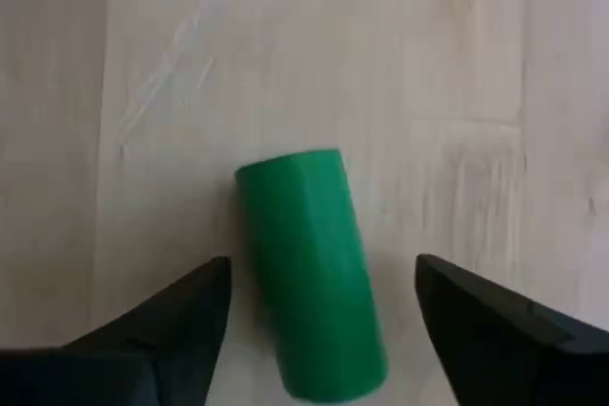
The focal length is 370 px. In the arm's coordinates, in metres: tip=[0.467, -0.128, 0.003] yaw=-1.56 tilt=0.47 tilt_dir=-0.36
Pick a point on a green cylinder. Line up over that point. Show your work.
Green cylinder: at (312, 269)
Going straight down, the gripper lands at: (322, 267)
Error right in the picture ≈ -0.008 m
Error up in the picture ≈ 0.001 m
Picture right, in the arm's axes = (cos(yaw), sin(yaw)) = (cos(-1.56), sin(-1.56)) = (0.011, -1.000)
Picture up, in the arm's axes = (-sin(yaw), cos(yaw)) = (1.000, 0.011)
Move = error right * picture right + error up * picture up = -0.008 * (0.011, -1.000) + 0.001 * (1.000, 0.011) = (0.001, 0.008) m
Goal = tip + move = (0.467, -0.128) + (0.001, 0.008) = (0.468, -0.120) m
Length of the move = sqrt(0.001^2 + 0.008^2) = 0.008 m
Lined up before moving (within 0.02 m)? 0.008 < 0.02, so yes
